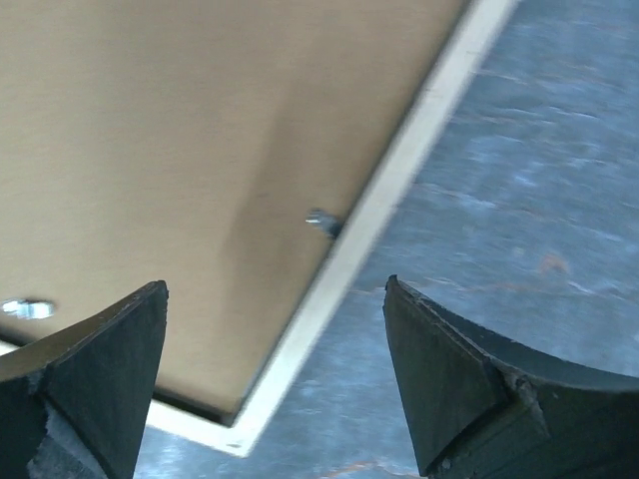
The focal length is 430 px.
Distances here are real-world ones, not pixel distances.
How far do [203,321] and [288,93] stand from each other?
4.77 inches

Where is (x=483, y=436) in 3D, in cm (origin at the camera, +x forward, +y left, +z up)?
(8.0, -2.9, -3.5)

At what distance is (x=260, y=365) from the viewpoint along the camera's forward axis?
23.2 cm

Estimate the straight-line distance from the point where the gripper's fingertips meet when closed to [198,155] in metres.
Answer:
0.09

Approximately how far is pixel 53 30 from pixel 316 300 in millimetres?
173

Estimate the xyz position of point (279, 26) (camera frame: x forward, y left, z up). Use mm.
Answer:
(188, 18, 93)

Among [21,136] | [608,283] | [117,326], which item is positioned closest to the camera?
[117,326]

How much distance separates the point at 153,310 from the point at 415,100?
6.00 inches

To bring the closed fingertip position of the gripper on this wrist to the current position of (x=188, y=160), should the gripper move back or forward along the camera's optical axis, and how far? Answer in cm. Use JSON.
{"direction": "forward", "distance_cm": 4.8}

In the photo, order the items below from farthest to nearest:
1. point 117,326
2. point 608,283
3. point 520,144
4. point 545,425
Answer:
point 608,283
point 520,144
point 117,326
point 545,425

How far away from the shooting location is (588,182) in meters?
0.23

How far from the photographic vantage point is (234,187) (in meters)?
0.20

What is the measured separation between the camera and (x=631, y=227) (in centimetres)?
24.7

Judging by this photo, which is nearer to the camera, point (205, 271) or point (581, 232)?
point (205, 271)

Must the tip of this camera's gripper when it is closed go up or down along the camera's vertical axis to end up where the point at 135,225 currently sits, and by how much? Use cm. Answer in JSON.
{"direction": "up", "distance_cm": 2.4}

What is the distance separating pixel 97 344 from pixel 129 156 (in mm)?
128

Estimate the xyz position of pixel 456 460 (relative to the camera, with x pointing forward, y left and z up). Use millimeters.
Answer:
(91, -28, -46)

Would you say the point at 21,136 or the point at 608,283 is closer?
the point at 21,136

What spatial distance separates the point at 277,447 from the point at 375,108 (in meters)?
0.20

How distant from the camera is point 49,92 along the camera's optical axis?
7.02 inches

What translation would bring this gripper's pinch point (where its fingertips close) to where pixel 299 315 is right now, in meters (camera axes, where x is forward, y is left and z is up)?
(0.079, -0.004, -0.023)

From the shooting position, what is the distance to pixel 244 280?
0.22 m

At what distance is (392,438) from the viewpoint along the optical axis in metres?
0.26

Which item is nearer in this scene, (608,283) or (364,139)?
(364,139)

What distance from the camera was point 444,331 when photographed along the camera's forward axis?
0.10 metres

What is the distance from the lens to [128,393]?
4.11 inches
